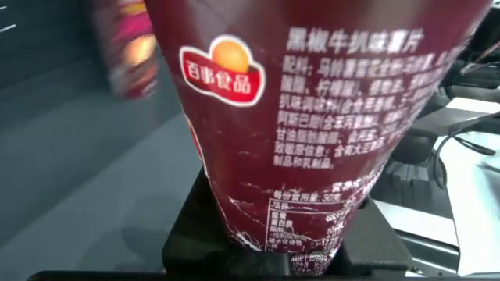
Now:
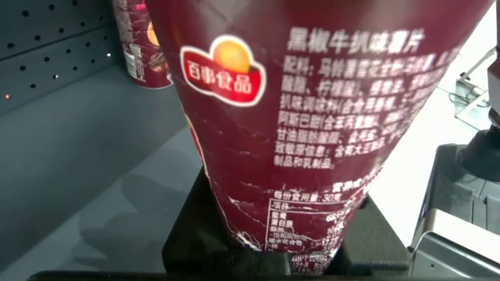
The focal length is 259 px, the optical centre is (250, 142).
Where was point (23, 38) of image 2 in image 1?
[15, 67]
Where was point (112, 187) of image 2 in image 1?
[91, 176]
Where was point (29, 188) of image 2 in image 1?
[23, 181]
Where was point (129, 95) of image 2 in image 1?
[104, 109]
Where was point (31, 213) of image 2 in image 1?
[26, 198]
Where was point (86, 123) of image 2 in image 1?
[69, 132]
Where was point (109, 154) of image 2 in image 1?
[89, 153]
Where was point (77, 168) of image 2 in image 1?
[63, 165]
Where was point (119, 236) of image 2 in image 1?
[99, 210]
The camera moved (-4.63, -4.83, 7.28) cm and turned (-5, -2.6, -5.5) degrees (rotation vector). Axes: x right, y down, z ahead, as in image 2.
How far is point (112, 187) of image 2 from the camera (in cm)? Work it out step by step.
Same point in image 1: (91, 176)
Lens distortion: small
Without the rotation = (91, 176) rotated by (5, 2.6, 5.5) degrees = (106, 138)
Parallax in y = 138 - 187 = -49 px
Pixels from centre = 138 - 142 = -4 px
Depth = (focal length × move down - pixels from centre × move ahead) / parallax = (259 × (-4.83) - (-4) × 7.28) / (-49) = (-1250.97 - (-29.12)) / (-49) = -1221.85 / (-49) = 24.9 cm
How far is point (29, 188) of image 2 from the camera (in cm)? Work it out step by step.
Same point in image 1: (23, 181)
Lens distortion: small
Without the rotation = (23, 181) rotated by (5, 2.6, 5.5) degrees = (43, 137)
Parallax in y = 137 - 188 = -51 px
Pixels from centre = 137 - 142 = -5 px
Depth = (focal length × move down - pixels from centre × move ahead) / parallax = (259 × (-4.83) - (-5) × 7.28) / (-51) = (-1250.97 - (-36.4)) / (-51) = -1214.57 / (-51) = 23.8 cm
